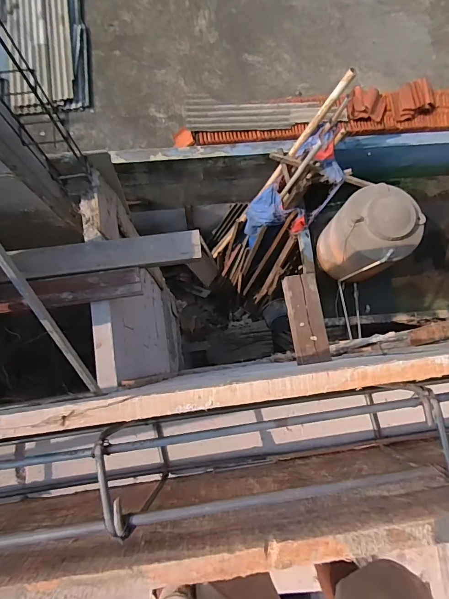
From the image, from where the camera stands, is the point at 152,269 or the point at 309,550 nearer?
the point at 309,550

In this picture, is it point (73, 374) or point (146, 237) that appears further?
point (146, 237)

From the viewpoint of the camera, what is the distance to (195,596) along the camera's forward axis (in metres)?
0.551

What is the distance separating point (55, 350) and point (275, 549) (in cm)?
95.7

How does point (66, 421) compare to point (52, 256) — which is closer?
point (66, 421)

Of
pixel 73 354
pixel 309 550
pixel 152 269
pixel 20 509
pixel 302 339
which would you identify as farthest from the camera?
pixel 152 269

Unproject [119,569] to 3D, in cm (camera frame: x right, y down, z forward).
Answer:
(-6.9, 17.8, 23.8)

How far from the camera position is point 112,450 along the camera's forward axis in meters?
0.263

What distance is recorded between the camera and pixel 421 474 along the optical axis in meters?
0.268

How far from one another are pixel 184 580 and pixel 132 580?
34 millimetres

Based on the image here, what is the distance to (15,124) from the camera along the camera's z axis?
3.812 ft

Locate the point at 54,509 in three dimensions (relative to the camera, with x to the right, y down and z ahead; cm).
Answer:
(-16.8, 20.8, 35.7)

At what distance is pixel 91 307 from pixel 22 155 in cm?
59.2

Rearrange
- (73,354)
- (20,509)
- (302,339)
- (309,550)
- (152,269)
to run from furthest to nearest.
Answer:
(152,269) > (302,339) > (73,354) > (20,509) > (309,550)

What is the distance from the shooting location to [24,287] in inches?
35.43

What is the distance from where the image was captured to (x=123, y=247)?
145.0cm

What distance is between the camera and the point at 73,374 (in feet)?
3.599

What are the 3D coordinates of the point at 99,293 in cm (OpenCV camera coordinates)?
(-50.0, -2.3, 144.5)

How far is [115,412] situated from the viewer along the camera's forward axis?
0.852ft

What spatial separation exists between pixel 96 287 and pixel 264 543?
133.3 cm

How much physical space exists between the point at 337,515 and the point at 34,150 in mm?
1463

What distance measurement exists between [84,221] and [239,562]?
4.953ft

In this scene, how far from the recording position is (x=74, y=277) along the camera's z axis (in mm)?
1437
